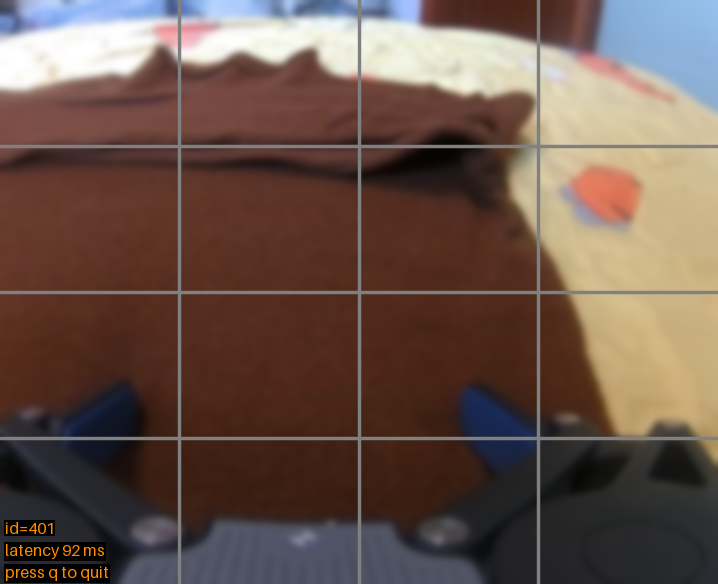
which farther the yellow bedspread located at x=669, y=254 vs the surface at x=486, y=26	The surface at x=486, y=26
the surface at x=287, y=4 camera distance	1.764 m
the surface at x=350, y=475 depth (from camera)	0.126 m
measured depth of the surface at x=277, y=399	0.144 m
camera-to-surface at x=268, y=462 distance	0.127 m
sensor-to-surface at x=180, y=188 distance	0.231 m
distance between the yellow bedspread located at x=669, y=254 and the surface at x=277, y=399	0.222 m
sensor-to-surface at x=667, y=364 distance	0.169 m
